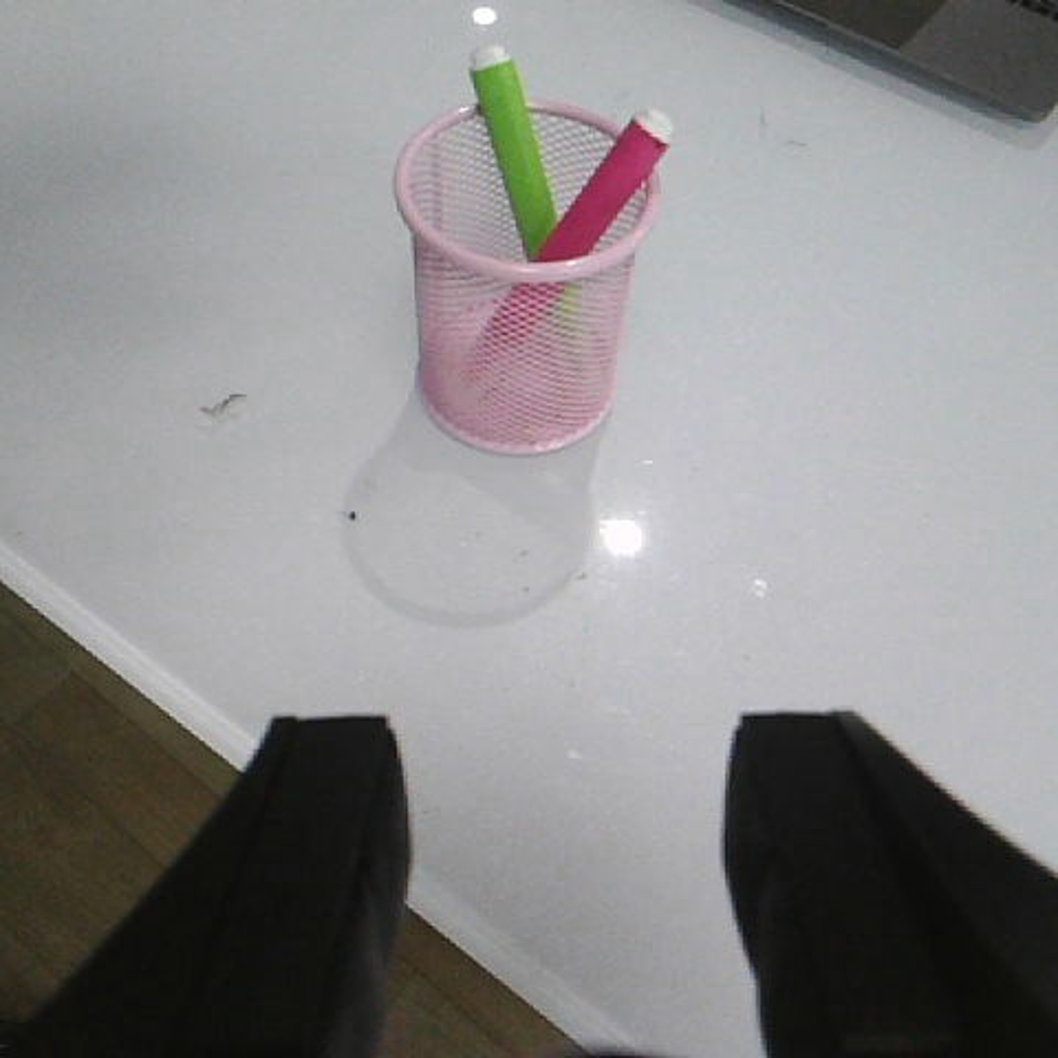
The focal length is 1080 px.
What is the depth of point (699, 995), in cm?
31.4
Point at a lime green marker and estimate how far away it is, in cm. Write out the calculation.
Position in the image: (494, 71)
Opposite edges: (486, 48), (543, 240)
Apparent size = sqrt((543 - 486)^2 + (240 - 48)^2) = 200 px
Physical size: about 6.6 cm
Distance = focal length * physical size / apparent size = 1080 * 6.6 / 200 = 35.6 cm
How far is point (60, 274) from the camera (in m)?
0.461
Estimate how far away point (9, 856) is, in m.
1.107
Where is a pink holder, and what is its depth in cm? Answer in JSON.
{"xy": [519, 336], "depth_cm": 36.7}
